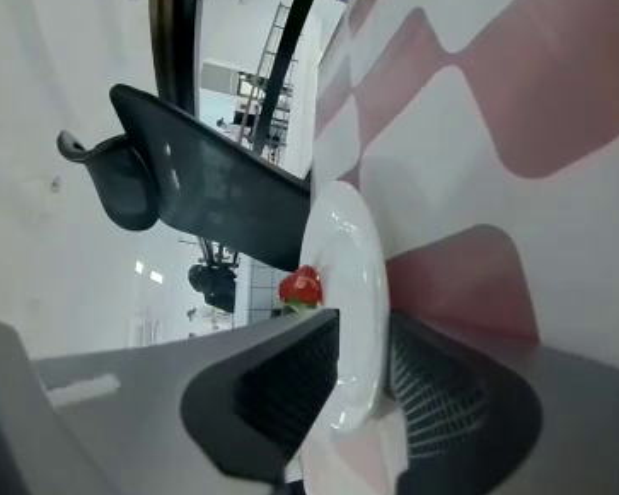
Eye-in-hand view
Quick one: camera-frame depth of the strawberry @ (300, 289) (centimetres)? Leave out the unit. 20.4
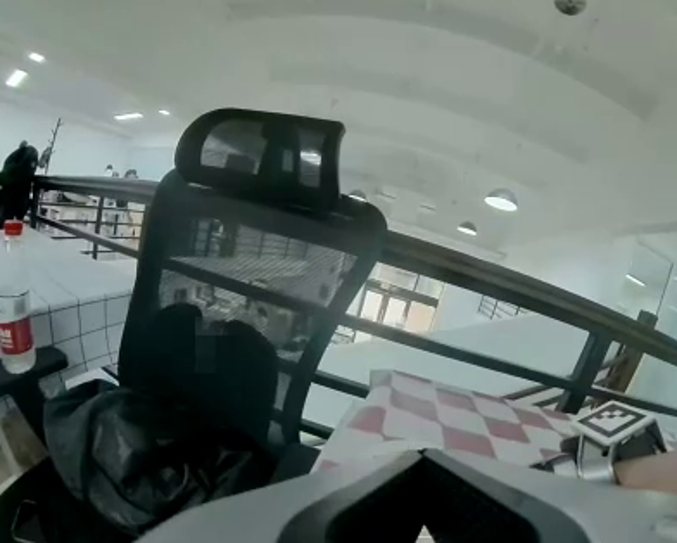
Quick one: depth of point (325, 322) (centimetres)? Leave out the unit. 48.4
